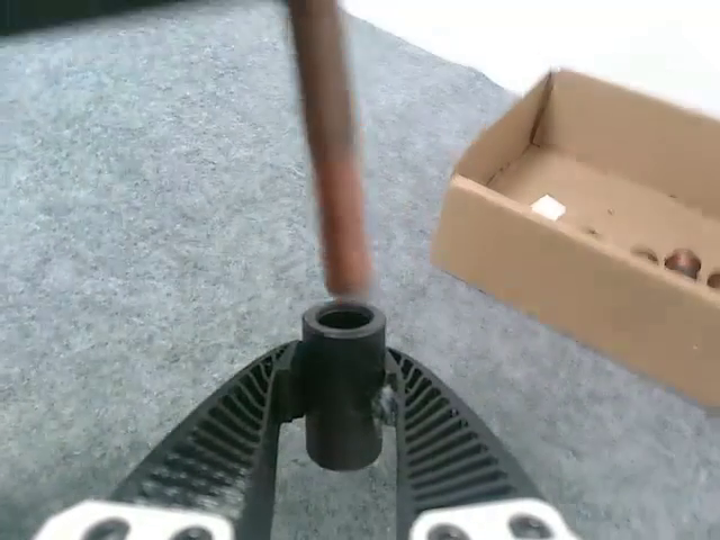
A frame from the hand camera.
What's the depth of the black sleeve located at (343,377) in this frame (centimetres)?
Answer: 11.9 cm
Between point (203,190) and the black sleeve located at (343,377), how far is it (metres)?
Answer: 0.274 m
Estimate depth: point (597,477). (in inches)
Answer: 9.7 in
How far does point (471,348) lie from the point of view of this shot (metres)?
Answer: 0.290 m
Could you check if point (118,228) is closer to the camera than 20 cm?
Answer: No
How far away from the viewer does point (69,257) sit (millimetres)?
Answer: 306 mm
